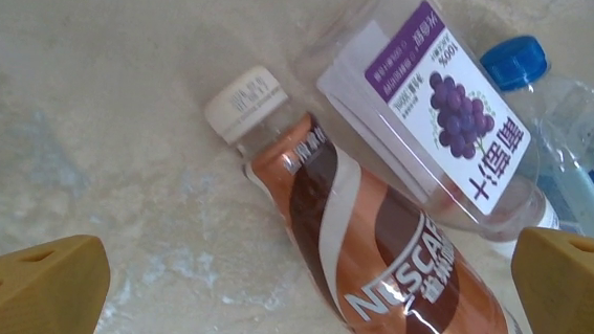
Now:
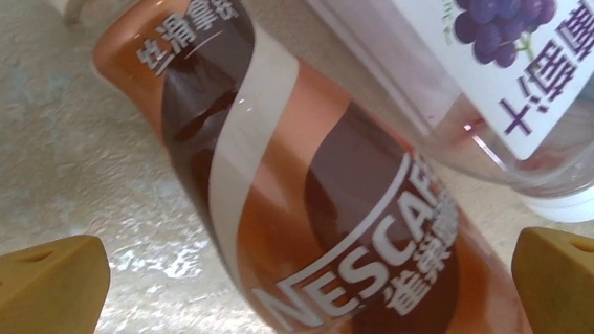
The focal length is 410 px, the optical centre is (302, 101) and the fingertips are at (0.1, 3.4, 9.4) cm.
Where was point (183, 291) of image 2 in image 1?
[275, 319]
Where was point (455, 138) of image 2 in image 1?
[445, 203]
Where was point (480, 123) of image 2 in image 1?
[459, 193]
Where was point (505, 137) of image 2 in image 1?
[474, 201]
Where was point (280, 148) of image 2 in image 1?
[357, 215]
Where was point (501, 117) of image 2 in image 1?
[470, 189]
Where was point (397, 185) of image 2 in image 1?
[420, 229]
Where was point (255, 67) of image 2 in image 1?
[339, 168]
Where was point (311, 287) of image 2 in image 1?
[381, 288]
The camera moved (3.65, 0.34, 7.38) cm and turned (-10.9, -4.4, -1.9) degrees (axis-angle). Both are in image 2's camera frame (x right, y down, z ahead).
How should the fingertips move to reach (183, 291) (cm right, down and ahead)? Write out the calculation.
Match in image 1: (275, 319)
Lens distortion: small
Corrected for the turn = (275, 319) rotated by (10.9, 4.4, 1.9) degrees = (302, 226)
Parallax in x = 302 − 183 = 119 px
Pixels from centre = 302 − 302 = 0 px
Depth = (focal length × move right − pixels from centre × move ahead) ÷ parallax = (410 × 3.65 − 0 × 7.38) ÷ 119 = (1496.5 − 0) ÷ 119 = 1496.5 ÷ 119 = 12.6 cm
Right of the camera = (x − centre x) × depth ÷ focal length = (183 − 302) × 12.6 ÷ 410 = -3.7 cm
Down from the camera = (y − centre y) × depth ÷ focal length = (291 − 101) × 12.6 ÷ 410 = 5.8 cm
Offset = (right, down, depth) − fingertips = (-3.7, 5.8, 12.6) − (0.1, 3.4, 9.4) = (-3.8, 2.4, 3.2) cm
Would the fingertips close on that exact spot? no
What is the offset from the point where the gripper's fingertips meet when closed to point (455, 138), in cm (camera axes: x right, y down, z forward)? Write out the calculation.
Match in image 1: (445, 203)
Lens distortion: small
Corrected for the turn = (445, 203) rotated by (10.9, 4.4, 1.9) degrees = (474, 130)
Parallax in x = 474 − 455 = 19 px
Pixels from centre = 474 − 302 = 172 px
Depth = (focal length × move right − pixels from centre × move ahead) ÷ parallax = (410 × 3.65 − 172 × 7.38) ÷ 19 = (1496.5 − 1269.36) ÷ 19 = 227.14 ÷ 19 = 12.0 cm
Right of the camera = (x − centre x) × depth ÷ focal length = (455 − 302) × 12.0 ÷ 410 = 4.5 cm
Down from the camera = (y − centre y) × depth ÷ focal length = (138 − 101) × 12.0 ÷ 410 = 1.1 cm
Offset = (right, down, depth) − fingertips = (4.5, 1.1, 12.0) − (0.1, 3.4, 9.4) = (4.4, -2.3, 2.6) cm
Would the fingertips close on that exact spot? no
